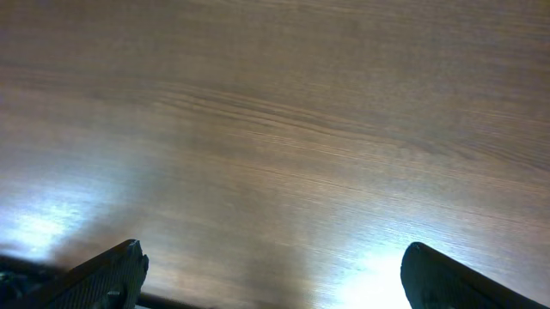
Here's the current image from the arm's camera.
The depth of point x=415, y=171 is 0.402 meters.
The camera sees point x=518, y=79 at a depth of 0.380 meters.
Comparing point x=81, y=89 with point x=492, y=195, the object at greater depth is point x=81, y=89.
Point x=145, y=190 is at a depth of 0.455 meters.
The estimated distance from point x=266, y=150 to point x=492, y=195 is 0.330 meters.
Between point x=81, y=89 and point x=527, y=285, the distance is 0.744 meters.
